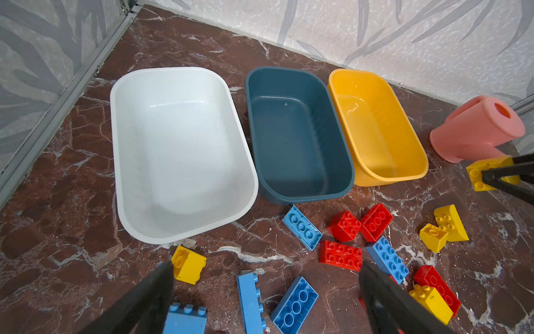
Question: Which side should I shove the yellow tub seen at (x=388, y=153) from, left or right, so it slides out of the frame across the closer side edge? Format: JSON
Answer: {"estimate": "left"}

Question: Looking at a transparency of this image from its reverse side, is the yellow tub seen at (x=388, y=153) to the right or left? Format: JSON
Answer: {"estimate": "left"}

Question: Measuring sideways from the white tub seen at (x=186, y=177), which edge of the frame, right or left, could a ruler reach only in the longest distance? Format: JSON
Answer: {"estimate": "right"}

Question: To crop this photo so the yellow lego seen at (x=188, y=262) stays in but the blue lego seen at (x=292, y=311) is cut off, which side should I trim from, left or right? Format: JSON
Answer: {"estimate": "right"}

